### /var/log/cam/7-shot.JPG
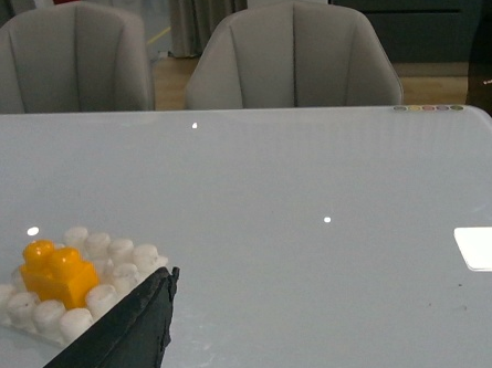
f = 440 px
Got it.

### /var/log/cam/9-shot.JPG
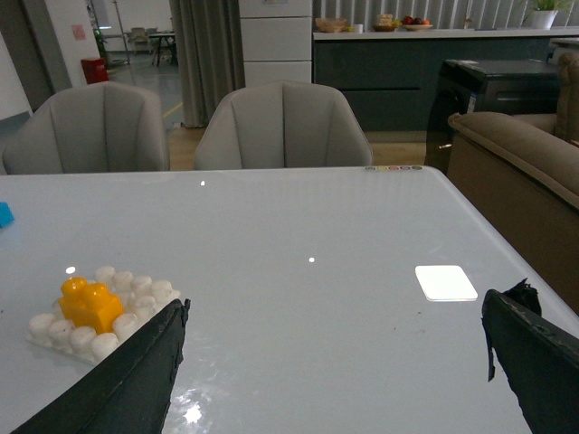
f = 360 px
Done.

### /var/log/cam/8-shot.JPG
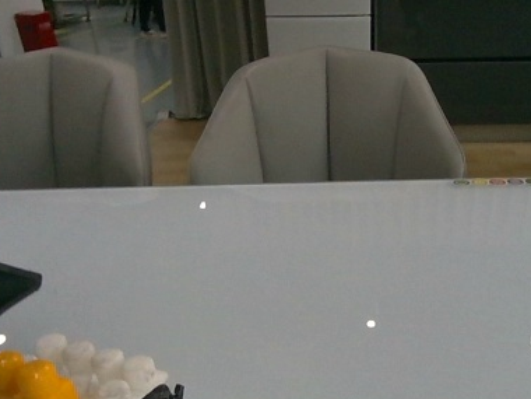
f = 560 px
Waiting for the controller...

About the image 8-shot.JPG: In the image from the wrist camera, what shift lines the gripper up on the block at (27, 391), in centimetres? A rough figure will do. Shift 23 cm to the left and 20 cm down.
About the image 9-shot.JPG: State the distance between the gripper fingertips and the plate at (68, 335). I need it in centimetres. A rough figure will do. I estimate 41 cm.
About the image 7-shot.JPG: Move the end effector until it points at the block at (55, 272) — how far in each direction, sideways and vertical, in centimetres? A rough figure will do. 23 cm to the left and 21 cm down, then it's aligned.
